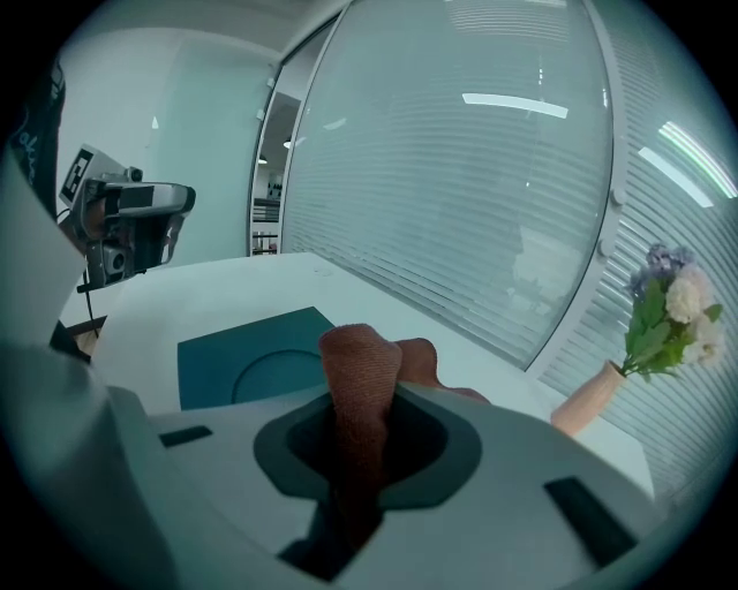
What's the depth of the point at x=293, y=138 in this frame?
663 mm
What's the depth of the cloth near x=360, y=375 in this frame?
77 mm
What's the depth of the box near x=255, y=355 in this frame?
132 mm
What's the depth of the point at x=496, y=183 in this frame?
263 mm
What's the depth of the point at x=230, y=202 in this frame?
1189 mm
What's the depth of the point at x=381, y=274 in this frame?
494 mm
